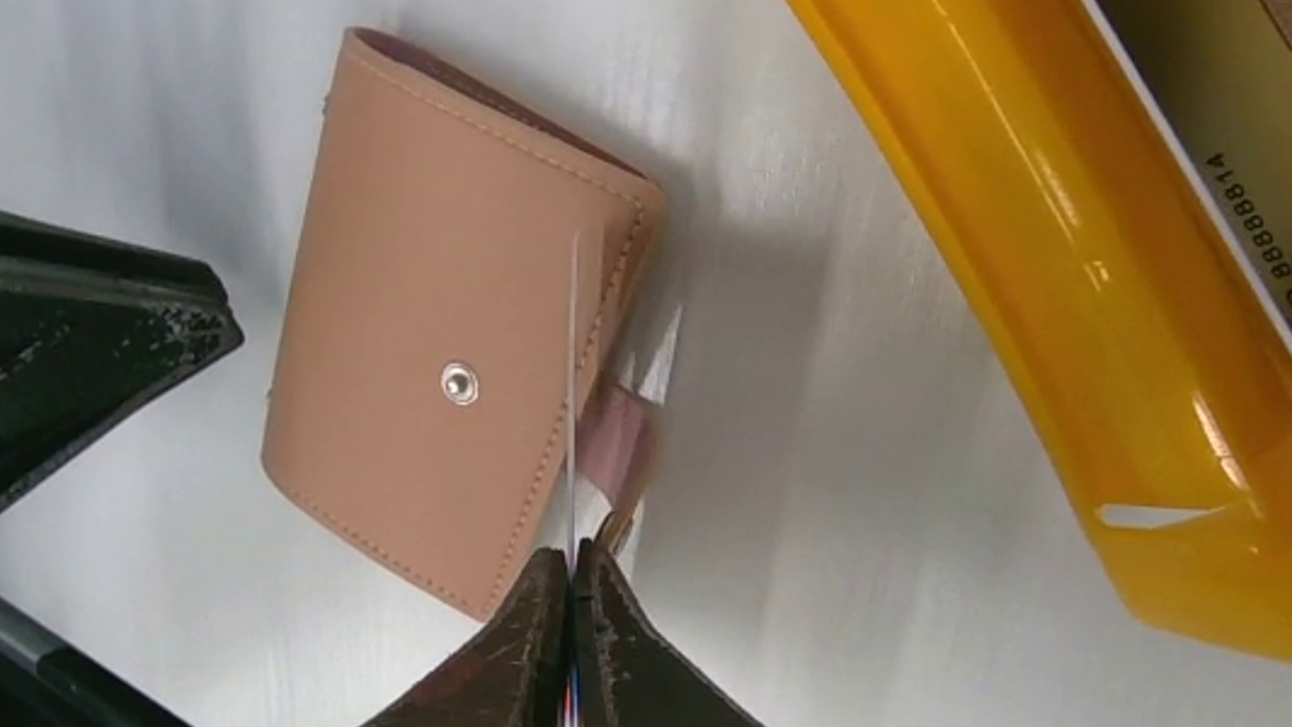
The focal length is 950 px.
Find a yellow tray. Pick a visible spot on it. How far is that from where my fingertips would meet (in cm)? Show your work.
Where the fingertips would meet: at (574, 566), depth ≈ 14.9 cm
Yellow tray: at (1210, 464), depth ≈ 9.9 cm
Forward = object depth − fingertip depth = 9.9 − 14.9 = -5.0 cm
Right of the fingertips ≈ 6.8 cm
Down from the fingertips ≈ -1.7 cm
Total distance = √(forward² + right² + down²) = √((-5.0)² + 6.8² + (-1.7)²) = 8.6 cm
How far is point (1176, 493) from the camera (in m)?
0.104
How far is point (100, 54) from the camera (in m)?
0.256
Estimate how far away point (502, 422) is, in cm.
19.0
